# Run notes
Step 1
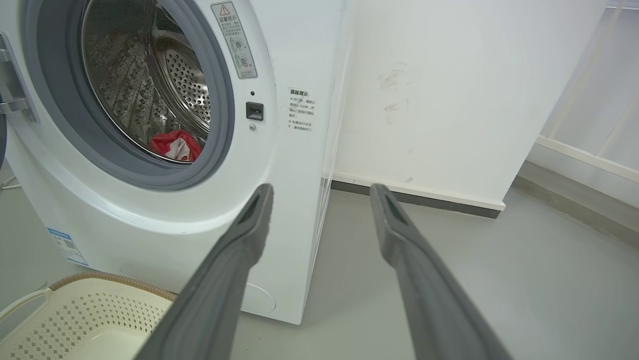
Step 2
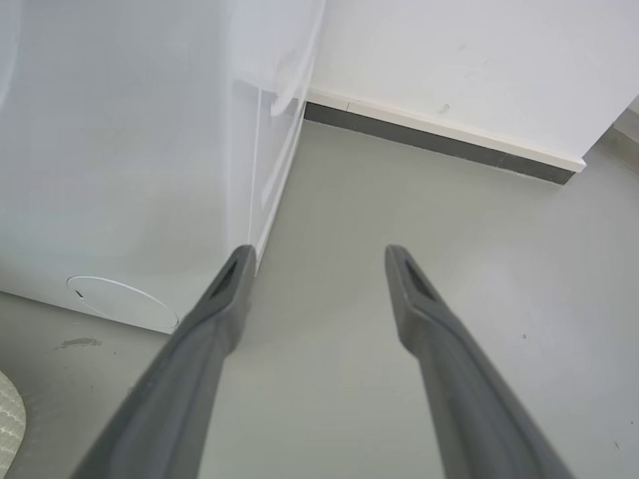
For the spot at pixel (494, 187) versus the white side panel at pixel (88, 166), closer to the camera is the white side panel at pixel (88, 166).
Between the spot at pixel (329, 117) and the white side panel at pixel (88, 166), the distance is 69.4 cm.
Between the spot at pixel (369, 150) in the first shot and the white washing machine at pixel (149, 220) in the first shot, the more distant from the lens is the spot at pixel (369, 150) in the first shot.
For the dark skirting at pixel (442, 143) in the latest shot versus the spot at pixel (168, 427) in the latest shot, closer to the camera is the spot at pixel (168, 427) in the latest shot.
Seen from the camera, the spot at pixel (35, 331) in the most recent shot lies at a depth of 38.4 cm.
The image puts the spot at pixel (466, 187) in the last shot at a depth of 75.6 cm.
